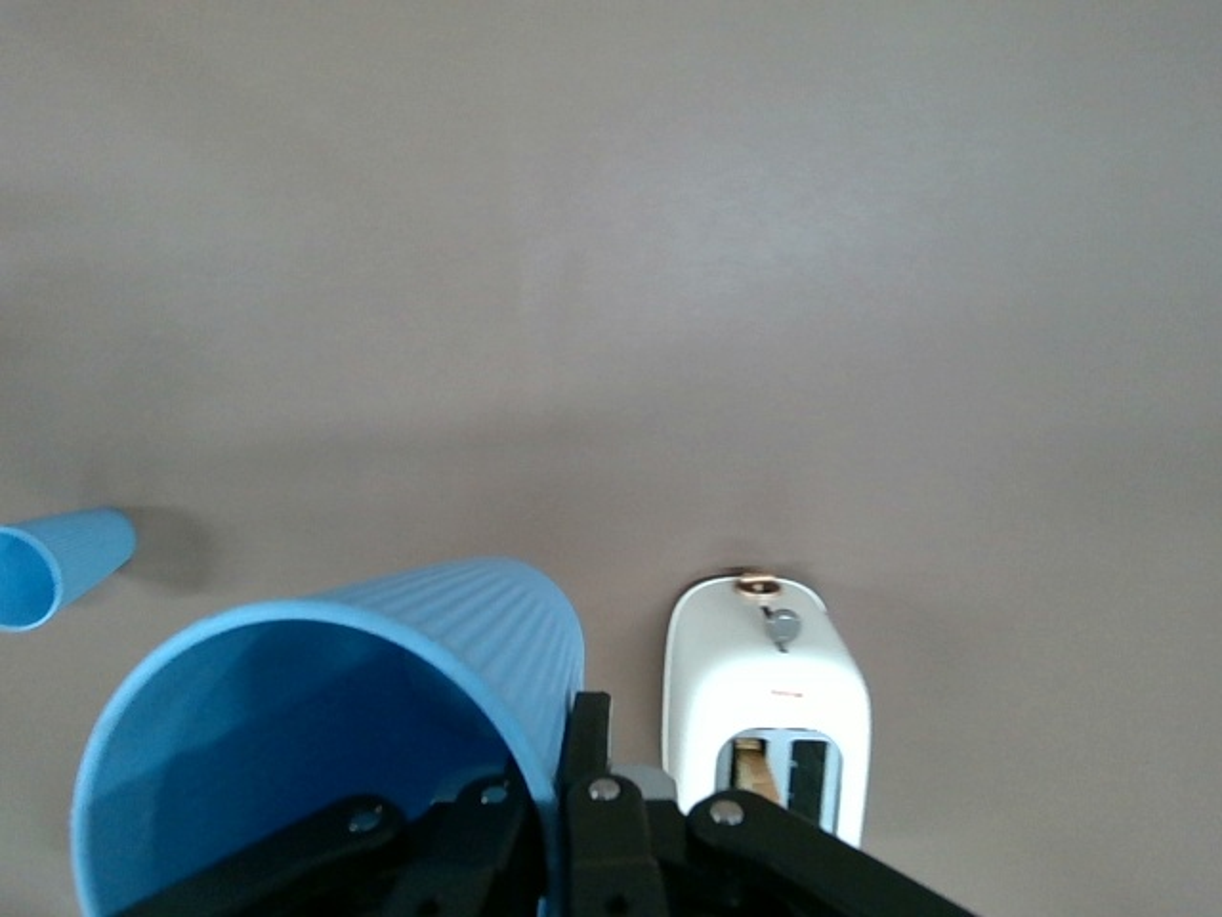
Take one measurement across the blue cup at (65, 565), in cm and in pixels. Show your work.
True size: about 7.0 cm
Opposite edges: (57, 516), (71, 601)
Size in pixels = sqrt((71 - 57)^2 + (601 - 516)^2) = 86 px
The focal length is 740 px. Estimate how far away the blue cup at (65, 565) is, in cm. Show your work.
Depth = focal length * true size / size in pixels = 740 * 7.0 / 86 = 60.2 cm
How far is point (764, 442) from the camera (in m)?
0.623
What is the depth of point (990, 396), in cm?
60.9
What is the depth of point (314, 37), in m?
0.570
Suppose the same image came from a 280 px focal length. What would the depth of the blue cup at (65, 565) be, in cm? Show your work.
Depth = focal length * true size / size in pixels = 280 * 7.0 / 86 = 22.8 cm
